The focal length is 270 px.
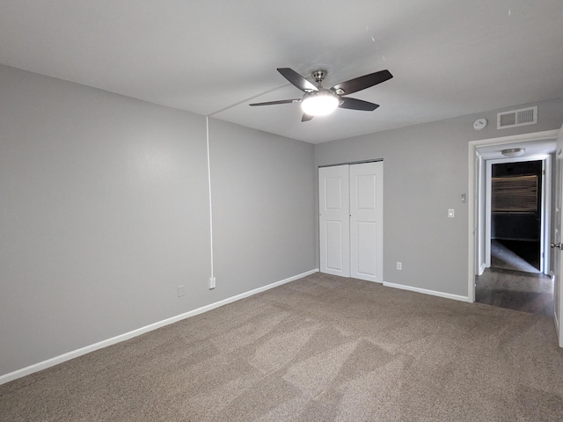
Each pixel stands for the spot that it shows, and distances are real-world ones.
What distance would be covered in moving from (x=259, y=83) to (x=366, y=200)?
8.94 feet

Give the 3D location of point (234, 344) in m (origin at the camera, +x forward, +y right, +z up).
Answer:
(2.58, -0.44, -1.26)

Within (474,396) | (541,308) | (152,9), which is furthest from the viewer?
(541,308)

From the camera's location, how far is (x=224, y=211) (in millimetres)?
3584

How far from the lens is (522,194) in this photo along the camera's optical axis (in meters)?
7.29

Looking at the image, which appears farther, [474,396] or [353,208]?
[353,208]

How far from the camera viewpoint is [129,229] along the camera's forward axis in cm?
274

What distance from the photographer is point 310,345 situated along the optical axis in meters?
2.53

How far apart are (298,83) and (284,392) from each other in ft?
7.11

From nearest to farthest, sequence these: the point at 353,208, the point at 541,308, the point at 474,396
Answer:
the point at 474,396, the point at 541,308, the point at 353,208

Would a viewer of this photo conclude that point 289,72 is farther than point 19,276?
No

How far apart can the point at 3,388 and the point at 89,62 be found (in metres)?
2.50

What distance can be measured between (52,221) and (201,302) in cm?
175

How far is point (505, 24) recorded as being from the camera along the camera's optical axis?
1.67m

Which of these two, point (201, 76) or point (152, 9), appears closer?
point (152, 9)

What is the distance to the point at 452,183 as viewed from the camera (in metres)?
3.59

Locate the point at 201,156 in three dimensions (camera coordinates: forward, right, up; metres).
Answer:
(3.32, -0.98, 0.67)

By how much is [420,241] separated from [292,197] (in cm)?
203

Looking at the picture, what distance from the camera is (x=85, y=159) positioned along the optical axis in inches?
96.9

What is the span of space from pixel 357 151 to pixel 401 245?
1.63m

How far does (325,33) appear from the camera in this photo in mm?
1749

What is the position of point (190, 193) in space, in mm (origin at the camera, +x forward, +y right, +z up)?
(3230, -1074, 202)

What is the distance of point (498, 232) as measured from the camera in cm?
793
